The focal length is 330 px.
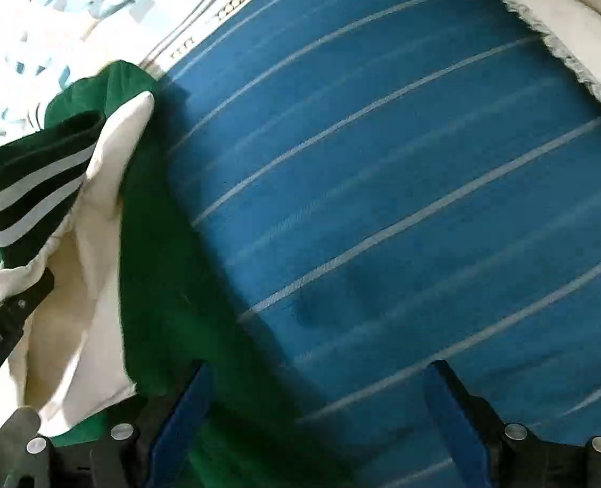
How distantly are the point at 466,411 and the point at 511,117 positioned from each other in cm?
13.3

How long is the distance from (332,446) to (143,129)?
23.0cm

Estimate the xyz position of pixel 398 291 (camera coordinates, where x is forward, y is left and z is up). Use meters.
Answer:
(0.137, -0.043, -0.021)

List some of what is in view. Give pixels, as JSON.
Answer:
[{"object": "cuff", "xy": [33, 193]}]

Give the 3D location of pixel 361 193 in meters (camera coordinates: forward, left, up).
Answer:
(0.149, -0.028, 0.024)

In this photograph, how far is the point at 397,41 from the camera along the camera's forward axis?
0.152m

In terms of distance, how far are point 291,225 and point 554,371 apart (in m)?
0.145

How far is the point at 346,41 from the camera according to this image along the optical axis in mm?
164

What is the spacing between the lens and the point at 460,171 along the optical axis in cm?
13.2

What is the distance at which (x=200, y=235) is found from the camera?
0.182 m

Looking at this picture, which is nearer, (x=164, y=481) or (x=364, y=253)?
(x=164, y=481)

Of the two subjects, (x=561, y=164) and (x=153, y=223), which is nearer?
(x=561, y=164)

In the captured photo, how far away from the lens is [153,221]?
18.6 cm

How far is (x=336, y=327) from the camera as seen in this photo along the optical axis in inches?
5.72

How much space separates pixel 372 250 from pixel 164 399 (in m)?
0.104

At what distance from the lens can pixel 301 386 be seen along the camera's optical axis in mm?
148

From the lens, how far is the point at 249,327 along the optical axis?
0.162 meters

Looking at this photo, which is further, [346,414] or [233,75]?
[233,75]
